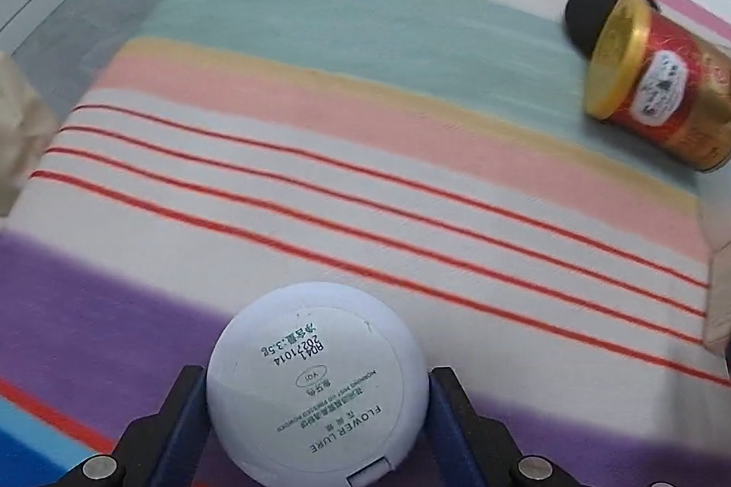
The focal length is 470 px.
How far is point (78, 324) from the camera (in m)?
0.141
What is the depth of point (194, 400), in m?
0.102
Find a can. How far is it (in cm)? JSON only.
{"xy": [659, 82], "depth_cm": 12.3}
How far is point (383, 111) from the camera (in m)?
0.168
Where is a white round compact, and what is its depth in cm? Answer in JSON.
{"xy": [318, 389], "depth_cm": 10.8}
